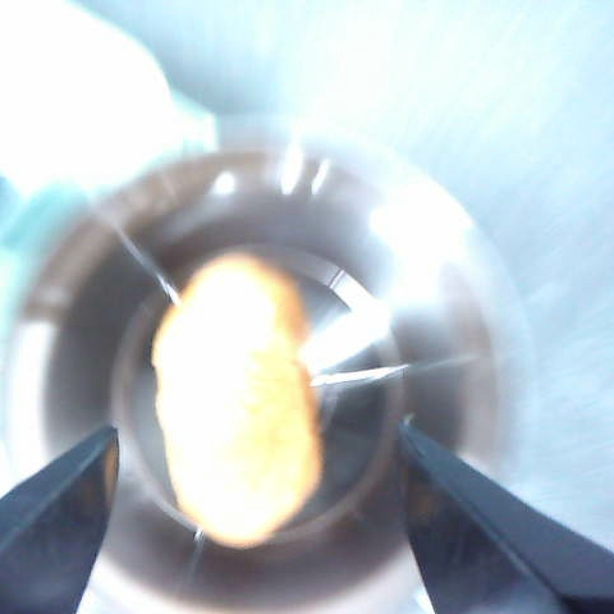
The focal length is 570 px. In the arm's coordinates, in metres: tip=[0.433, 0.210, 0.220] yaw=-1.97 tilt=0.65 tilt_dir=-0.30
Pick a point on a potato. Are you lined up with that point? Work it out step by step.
Potato: pixel (236, 397)
Going straight down, the gripper lands at: (269, 451)
Offset right in the picture ≈ -0.009 m
Offset up in the picture ≈ 0.014 m
Picture right, in the arm's axes = (cos(yaw), sin(yaw)) = (cos(-1.97), sin(-1.97)) = (-0.389, -0.921)
Picture up, in the arm's axes = (-sin(yaw), cos(yaw)) = (0.921, -0.389)
Move = offset right * picture right + offset up * picture up = -0.009 * (-0.389, -0.921) + 0.014 * (0.921, -0.389) = (0.016, 0.003) m
Goal = tip + move = (0.433, 0.210) + (0.016, 0.003) = (0.449, 0.213) m
Length of the move = sqrt(0.016^2 + 0.003^2) = 0.016 m
Lined up (within 0.02 m)? 0.016 < 0.02, so yes
